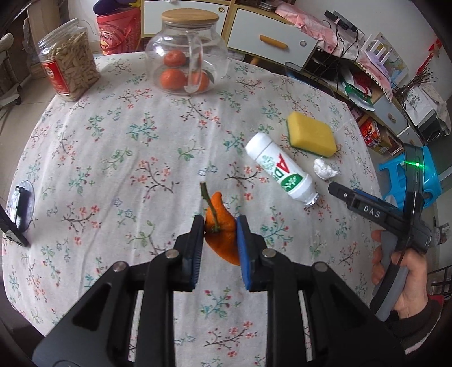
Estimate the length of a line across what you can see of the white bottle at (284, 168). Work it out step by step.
Physical span: about 3.3 cm
Edges: (274, 179), (293, 160)
Span in the image = sqrt((293 - 274)^2 + (179 - 160)^2) = 27 px
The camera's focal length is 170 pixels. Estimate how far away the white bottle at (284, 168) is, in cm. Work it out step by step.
Distance from the camera = focal length * physical span / span in the image = 170 * 3.3 / 27 = 20.8 cm
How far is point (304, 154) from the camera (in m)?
0.259
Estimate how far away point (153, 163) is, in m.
0.197
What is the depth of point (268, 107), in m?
0.284
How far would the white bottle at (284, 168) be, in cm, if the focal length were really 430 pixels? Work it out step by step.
Distance from the camera = focal length * physical span / span in the image = 430 * 3.3 / 27 = 52.6 cm
